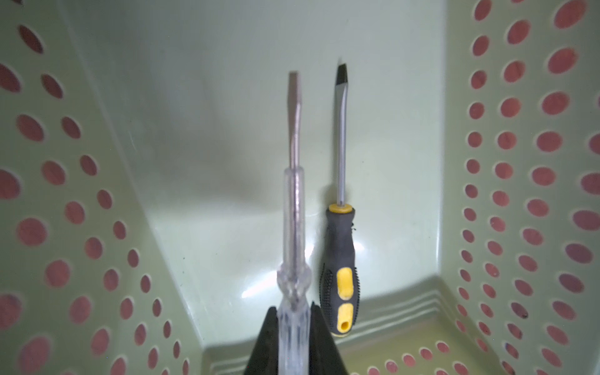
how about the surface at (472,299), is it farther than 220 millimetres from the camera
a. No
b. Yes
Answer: a
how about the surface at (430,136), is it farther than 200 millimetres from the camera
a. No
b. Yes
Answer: a
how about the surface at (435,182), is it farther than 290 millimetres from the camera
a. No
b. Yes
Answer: a
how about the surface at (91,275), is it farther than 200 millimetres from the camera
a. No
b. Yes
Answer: a
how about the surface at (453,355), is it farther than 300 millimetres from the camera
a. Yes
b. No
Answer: b
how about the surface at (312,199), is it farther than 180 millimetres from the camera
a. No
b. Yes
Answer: a
